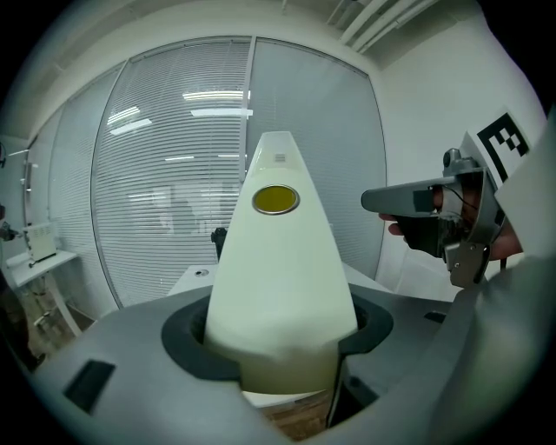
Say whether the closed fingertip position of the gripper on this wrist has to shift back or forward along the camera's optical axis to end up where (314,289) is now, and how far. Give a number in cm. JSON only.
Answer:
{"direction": "back", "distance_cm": 4.1}

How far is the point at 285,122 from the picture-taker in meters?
0.667

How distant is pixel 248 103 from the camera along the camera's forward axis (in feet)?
1.981

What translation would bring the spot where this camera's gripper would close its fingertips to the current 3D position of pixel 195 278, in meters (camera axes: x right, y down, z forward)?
(-0.382, 0.209, 0.388)

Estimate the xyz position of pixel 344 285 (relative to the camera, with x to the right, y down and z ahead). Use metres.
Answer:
(0.039, 0.040, 0.069)

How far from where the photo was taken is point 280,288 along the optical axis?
0.230 feet

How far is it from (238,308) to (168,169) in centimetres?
81.8

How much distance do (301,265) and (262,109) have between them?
2.854 ft

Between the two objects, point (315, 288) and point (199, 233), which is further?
point (199, 233)

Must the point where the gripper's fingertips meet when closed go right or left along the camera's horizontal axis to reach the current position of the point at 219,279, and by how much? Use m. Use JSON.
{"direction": "left", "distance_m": 0.046}

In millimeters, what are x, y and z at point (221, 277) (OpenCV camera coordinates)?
(-37, 37, 75)

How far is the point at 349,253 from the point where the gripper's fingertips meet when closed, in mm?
919

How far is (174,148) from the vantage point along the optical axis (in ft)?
1.794

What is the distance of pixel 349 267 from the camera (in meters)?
0.598

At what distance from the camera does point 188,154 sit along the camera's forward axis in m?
0.571

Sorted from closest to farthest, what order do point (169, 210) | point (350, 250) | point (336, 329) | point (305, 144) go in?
point (336, 329)
point (169, 210)
point (305, 144)
point (350, 250)

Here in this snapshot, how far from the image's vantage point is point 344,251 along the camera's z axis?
0.846m

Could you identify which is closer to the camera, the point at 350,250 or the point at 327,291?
the point at 327,291

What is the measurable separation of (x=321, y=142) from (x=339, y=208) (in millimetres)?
428

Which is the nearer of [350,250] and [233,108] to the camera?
[233,108]

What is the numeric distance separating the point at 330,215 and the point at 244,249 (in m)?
0.783

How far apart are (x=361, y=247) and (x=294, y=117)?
3.284 ft

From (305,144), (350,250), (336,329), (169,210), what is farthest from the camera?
(350,250)

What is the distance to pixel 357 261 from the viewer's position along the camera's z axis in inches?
34.97

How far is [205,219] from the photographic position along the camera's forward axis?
0.635 metres

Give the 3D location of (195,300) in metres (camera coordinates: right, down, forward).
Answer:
(-0.053, 0.051, 0.067)

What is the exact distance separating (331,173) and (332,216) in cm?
27.3
